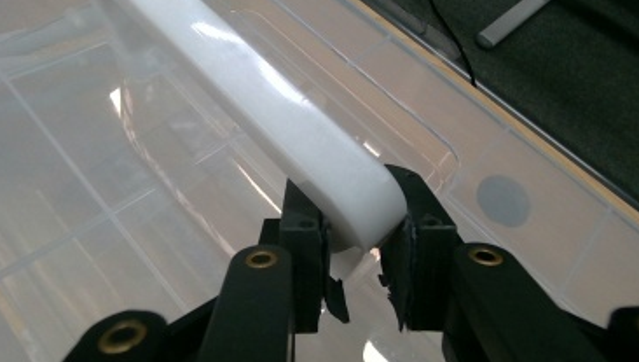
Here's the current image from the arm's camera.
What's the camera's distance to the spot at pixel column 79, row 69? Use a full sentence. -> Seen from the camera, the spot at pixel column 79, row 69 lies at a depth of 13.8 in.
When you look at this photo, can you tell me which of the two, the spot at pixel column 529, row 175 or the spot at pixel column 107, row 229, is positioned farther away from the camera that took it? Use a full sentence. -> As for the spot at pixel column 529, row 175 and the spot at pixel column 107, row 229, the farther away is the spot at pixel column 529, row 175.
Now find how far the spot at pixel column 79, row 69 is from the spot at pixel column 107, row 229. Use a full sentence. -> Taking depth into account, the spot at pixel column 107, row 229 and the spot at pixel column 79, row 69 are 6.5 in apart.
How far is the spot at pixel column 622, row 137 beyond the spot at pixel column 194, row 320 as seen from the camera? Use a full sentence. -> Subtracting the depth of the spot at pixel column 194, row 320 from that of the spot at pixel column 622, row 137 gives 44.7 in.
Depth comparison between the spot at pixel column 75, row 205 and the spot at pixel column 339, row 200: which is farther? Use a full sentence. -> Looking at the spot at pixel column 75, row 205 and the spot at pixel column 339, row 200, the one further back is the spot at pixel column 75, row 205.
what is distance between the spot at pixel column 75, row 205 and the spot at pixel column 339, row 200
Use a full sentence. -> As the crow flies, the spot at pixel column 75, row 205 to the spot at pixel column 339, row 200 is 11.6 in.
